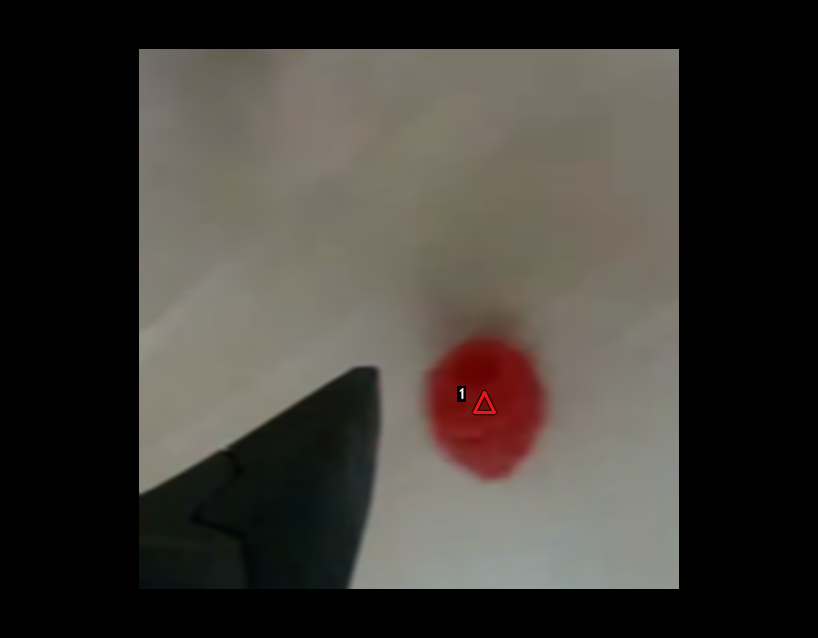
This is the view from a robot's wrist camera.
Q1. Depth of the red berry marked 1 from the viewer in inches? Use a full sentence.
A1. From the viewpoint of this photo, the red berry marked 1 is 4.7 in away.

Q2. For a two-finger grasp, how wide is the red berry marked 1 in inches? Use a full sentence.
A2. The estimated width of the red berry marked 1 is 0.9 in.

